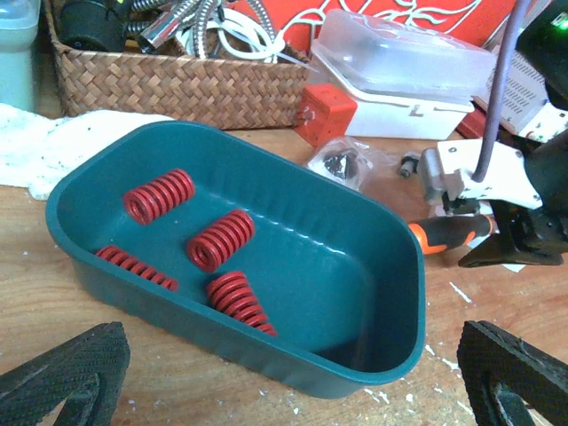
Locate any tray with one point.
(x=373, y=311)
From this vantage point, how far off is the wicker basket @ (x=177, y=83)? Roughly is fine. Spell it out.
Three hundred thirty-eight millimetres.
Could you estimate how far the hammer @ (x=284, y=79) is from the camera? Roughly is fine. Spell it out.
Not in frame.
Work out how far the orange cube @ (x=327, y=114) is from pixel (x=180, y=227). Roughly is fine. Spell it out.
Two hundred thirty-seven millimetres.
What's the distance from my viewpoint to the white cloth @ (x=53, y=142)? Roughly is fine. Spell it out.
Two hundred eighty-four millimetres.
